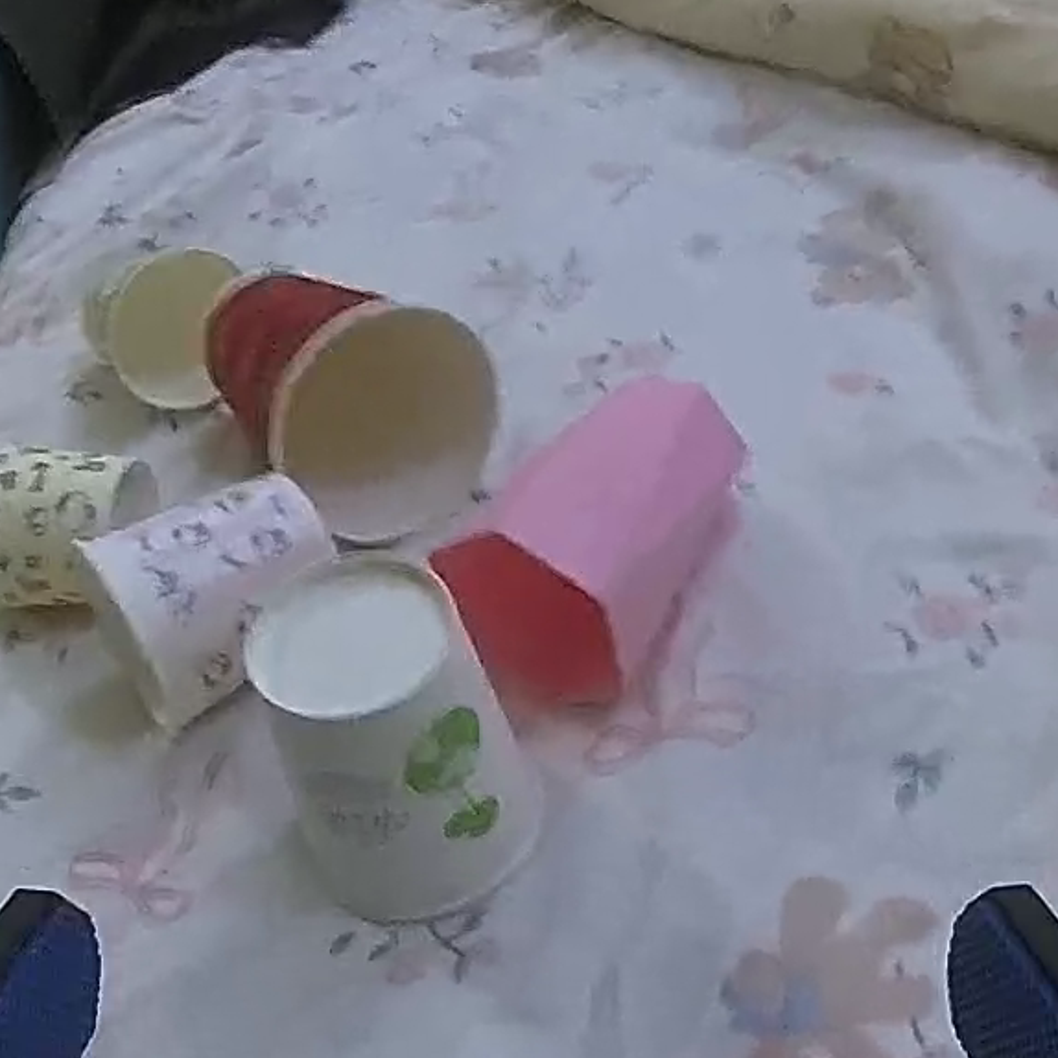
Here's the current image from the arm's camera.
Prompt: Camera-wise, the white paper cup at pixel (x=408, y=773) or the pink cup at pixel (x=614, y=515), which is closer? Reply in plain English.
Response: Between the white paper cup at pixel (x=408, y=773) and the pink cup at pixel (x=614, y=515), the lens is nearest to the white paper cup.

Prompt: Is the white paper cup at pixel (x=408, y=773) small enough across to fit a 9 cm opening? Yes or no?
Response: yes

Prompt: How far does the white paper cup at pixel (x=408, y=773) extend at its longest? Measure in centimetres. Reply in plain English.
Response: In the real world, the longest dimension of the white paper cup at pixel (x=408, y=773) is about 9.7 cm.

